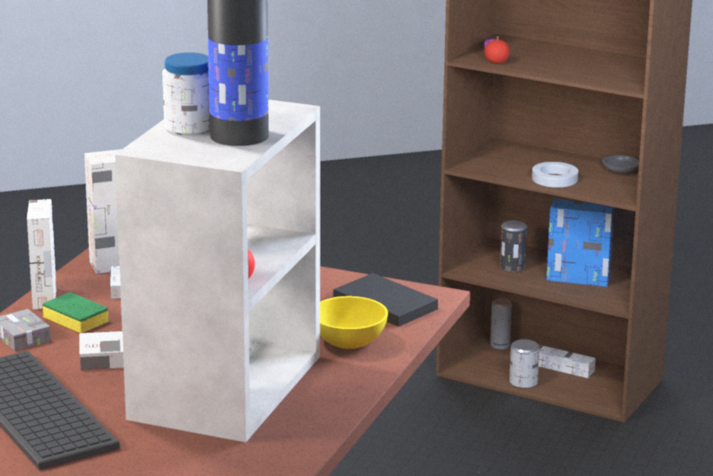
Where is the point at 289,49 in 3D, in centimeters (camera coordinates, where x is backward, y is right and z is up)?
(-643.4, -22.4, 62.6)

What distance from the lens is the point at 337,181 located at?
253.74 inches

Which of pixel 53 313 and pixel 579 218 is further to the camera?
pixel 579 218

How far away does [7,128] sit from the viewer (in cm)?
625.8

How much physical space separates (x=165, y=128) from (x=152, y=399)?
0.415 metres

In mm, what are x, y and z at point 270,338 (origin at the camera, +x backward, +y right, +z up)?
(-3200, -142, -166)

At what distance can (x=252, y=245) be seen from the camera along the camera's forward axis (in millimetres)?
3052

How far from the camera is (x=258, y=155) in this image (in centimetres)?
282.9

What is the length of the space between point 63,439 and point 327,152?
3.779m

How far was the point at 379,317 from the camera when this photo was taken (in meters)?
3.266

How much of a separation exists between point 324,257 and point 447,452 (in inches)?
48.83

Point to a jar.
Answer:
[186, 94]

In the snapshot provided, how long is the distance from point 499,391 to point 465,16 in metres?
0.982

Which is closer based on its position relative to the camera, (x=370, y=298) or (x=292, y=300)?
(x=292, y=300)

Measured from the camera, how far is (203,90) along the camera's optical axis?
287.7cm

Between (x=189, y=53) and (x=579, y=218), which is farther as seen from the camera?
(x=579, y=218)

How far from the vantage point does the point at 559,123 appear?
5.018 meters

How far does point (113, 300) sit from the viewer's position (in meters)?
3.399
